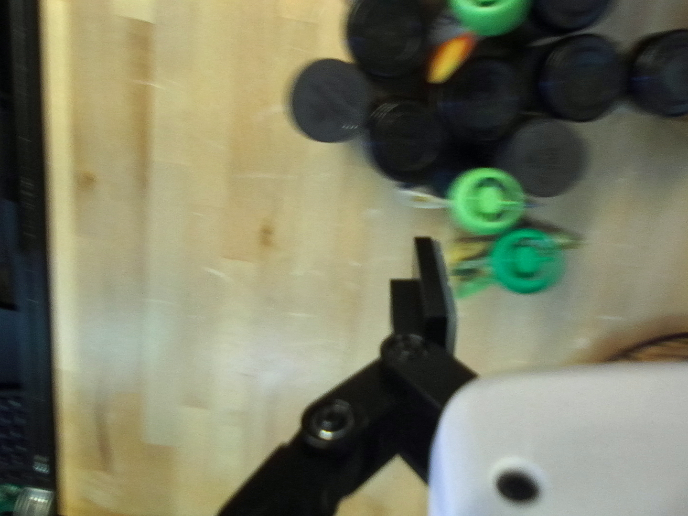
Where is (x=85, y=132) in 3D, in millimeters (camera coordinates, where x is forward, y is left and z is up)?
(375, 185, 91)

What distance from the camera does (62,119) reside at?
373mm

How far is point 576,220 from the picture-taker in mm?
383

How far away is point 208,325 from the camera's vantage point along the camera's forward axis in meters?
0.421

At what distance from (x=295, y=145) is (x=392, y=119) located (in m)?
0.128

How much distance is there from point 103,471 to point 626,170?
1.674 ft

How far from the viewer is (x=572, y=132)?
25.6 cm

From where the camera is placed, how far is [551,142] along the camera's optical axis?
0.257 m

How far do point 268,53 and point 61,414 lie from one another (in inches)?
13.74

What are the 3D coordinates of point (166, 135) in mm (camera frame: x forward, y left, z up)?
(374, 127, 89)

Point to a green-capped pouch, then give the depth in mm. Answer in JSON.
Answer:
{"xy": [527, 259], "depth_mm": 233}

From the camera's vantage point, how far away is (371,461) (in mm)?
102

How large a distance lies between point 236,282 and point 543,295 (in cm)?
24.9

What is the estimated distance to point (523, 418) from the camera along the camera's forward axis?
71 millimetres

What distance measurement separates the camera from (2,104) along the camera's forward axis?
0.363 metres

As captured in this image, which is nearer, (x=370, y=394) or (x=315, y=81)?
(x=370, y=394)

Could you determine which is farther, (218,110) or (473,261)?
(218,110)

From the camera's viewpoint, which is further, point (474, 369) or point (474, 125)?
point (474, 369)
